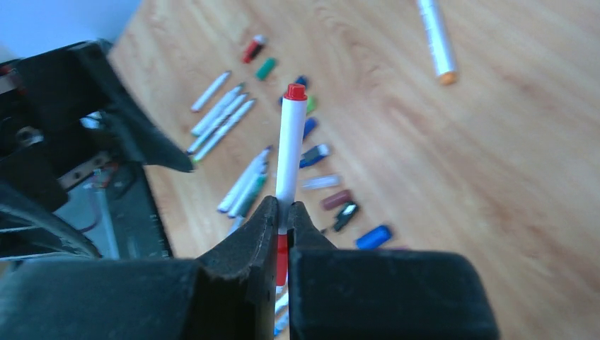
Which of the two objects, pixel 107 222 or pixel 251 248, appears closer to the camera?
pixel 251 248

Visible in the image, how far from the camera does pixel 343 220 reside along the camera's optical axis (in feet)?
0.970

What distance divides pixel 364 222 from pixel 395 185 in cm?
4.7

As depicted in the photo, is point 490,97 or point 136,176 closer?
point 490,97

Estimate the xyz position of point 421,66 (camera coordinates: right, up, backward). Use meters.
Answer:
(0.117, 0.096, -0.285)

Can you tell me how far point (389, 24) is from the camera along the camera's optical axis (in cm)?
30.9

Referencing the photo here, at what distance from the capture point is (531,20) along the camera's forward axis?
0.242 metres

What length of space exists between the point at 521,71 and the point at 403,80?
93mm

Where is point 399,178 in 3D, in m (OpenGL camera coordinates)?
(0.095, -0.009, -0.283)

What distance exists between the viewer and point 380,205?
289 millimetres

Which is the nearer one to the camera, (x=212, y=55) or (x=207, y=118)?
(x=207, y=118)

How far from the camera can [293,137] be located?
124 millimetres

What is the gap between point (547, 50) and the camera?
0.764 feet

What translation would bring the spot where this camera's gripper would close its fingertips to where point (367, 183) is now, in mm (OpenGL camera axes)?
(75, 3, -149)

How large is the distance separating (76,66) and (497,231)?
1.137ft

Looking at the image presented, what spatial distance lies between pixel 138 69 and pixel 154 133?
0.434 m

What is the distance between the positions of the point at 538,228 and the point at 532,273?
3.3 cm

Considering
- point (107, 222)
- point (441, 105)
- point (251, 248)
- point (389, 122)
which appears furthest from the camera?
point (107, 222)

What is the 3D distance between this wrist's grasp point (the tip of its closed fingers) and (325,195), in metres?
0.177

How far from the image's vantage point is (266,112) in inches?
15.14

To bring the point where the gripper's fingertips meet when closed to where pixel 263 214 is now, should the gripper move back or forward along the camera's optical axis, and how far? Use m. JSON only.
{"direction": "back", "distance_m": 0.030}

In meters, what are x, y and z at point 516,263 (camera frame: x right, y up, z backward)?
(0.165, -0.071, -0.226)

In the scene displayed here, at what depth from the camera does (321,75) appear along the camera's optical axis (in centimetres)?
34.6

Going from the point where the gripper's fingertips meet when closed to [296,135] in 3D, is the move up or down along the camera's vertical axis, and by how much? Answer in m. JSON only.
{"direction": "up", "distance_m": 0.031}

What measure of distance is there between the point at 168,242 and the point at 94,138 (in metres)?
0.250

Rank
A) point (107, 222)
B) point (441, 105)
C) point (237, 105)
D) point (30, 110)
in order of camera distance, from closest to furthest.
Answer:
point (30, 110)
point (441, 105)
point (237, 105)
point (107, 222)

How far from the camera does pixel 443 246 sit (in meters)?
0.255
